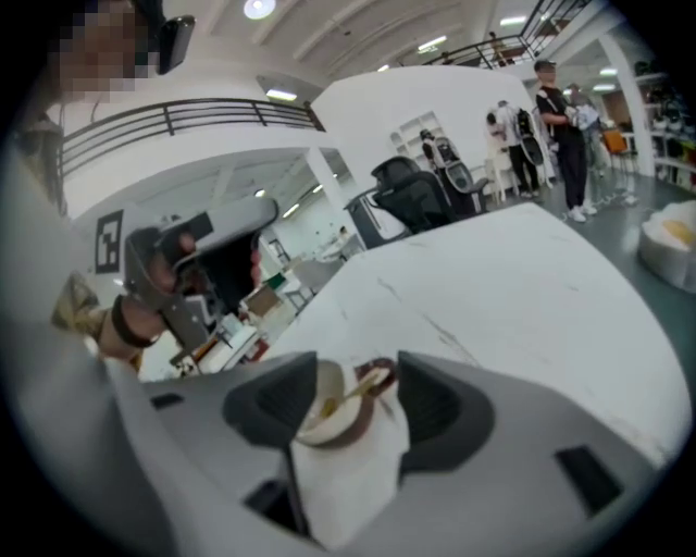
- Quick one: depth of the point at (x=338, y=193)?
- Somewhere near 2.77 metres.
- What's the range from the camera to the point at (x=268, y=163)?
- That's 2.59 metres.
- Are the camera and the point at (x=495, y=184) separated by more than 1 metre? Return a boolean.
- true
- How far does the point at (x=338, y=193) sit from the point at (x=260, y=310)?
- Around 3.48 metres, point to point.
